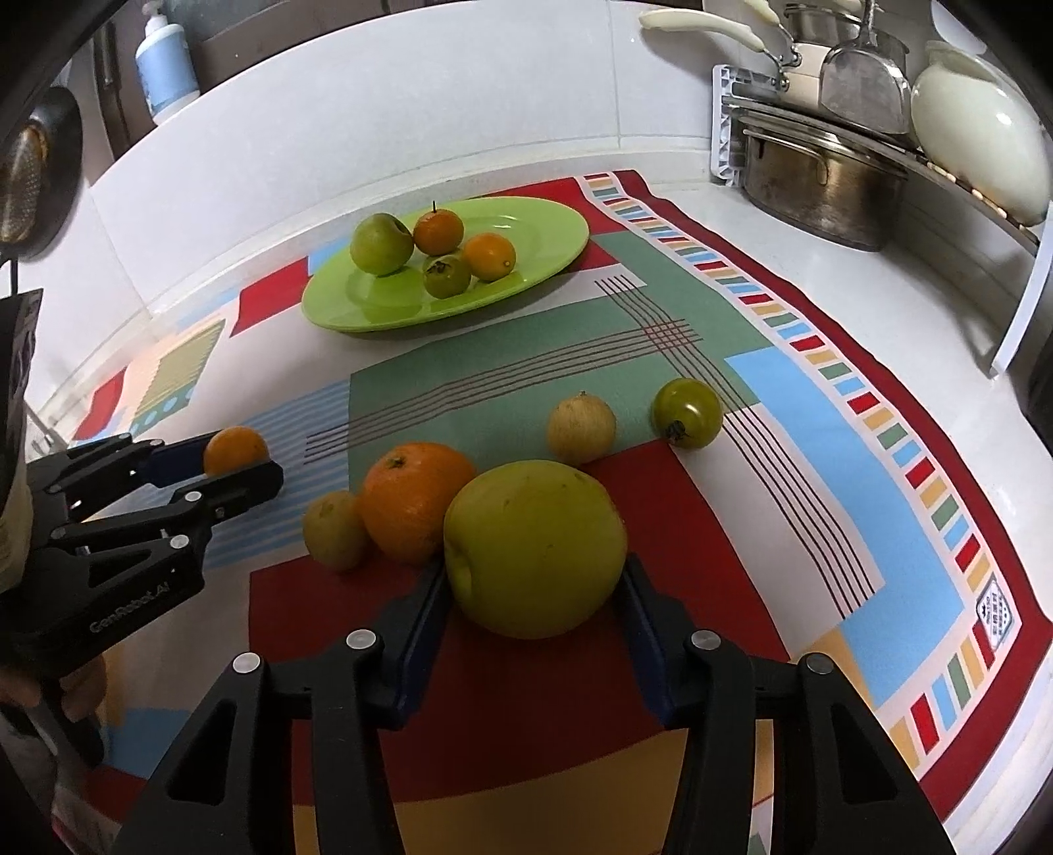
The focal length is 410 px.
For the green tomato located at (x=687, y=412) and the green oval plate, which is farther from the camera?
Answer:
The green oval plate.
